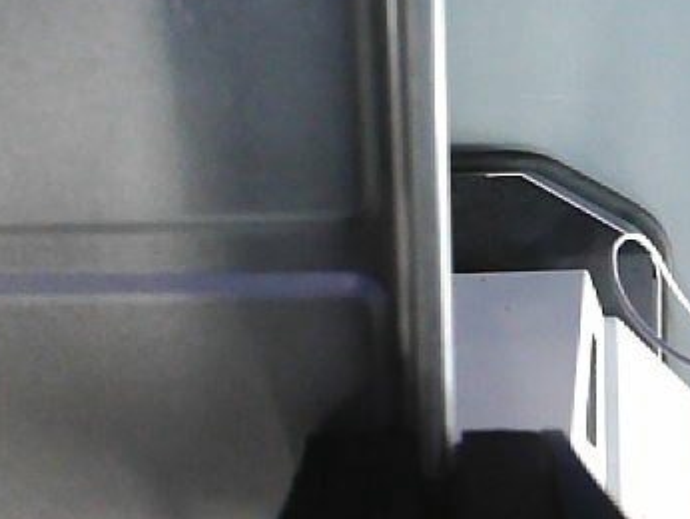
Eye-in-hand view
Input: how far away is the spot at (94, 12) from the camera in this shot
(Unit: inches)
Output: 4.7
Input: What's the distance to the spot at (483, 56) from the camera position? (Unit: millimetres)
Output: 1086
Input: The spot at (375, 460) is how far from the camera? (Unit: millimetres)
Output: 111
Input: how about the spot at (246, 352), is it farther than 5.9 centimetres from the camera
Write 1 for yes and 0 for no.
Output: 1
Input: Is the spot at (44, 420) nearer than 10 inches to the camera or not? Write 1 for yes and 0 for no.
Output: 1
